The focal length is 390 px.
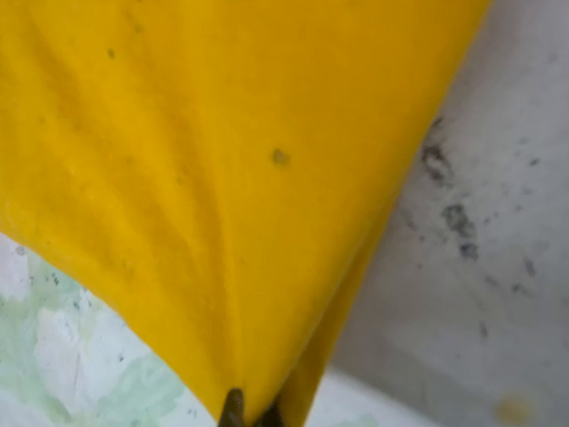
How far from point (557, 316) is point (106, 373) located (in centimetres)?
14.8

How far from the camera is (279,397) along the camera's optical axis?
103mm

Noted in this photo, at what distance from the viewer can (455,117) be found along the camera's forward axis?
8.9cm

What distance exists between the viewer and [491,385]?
0.336 ft

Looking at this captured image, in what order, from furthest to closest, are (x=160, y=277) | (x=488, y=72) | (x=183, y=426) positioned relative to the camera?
(x=183, y=426), (x=160, y=277), (x=488, y=72)

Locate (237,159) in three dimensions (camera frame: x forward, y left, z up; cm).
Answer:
(9.6, 1.2, 1.3)

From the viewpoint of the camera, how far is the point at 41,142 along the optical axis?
11.2 cm

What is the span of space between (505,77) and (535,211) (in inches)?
1.09

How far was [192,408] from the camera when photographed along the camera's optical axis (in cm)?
13.9

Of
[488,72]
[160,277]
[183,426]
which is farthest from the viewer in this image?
[183,426]

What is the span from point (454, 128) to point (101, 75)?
9.1 cm

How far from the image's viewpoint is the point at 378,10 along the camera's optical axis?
8.3cm

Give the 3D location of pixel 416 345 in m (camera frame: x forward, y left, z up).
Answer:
(0.106, -0.033, -0.031)

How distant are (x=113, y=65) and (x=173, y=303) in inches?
2.53

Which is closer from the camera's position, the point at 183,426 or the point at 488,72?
the point at 488,72

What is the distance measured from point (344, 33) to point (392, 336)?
72 mm

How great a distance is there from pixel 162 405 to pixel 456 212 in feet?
0.390

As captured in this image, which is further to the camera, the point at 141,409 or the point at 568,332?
the point at 141,409

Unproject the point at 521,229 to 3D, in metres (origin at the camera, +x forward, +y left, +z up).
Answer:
(0.091, -0.052, -0.003)

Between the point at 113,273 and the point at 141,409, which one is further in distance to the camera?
the point at 141,409

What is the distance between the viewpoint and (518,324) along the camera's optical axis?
3.80 inches

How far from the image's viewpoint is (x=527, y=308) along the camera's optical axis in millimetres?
95

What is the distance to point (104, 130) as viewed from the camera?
106 millimetres
